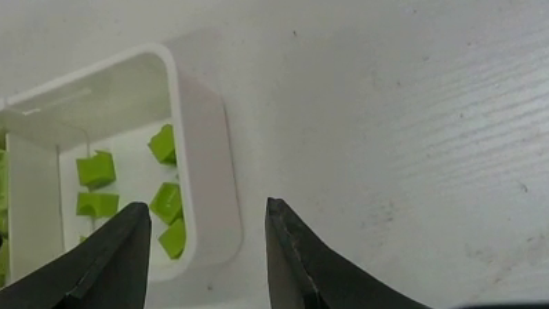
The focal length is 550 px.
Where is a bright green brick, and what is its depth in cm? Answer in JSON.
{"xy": [95, 171], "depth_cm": 29.5}
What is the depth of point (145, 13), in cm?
31.1
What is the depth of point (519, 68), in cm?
21.1
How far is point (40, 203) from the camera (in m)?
0.298
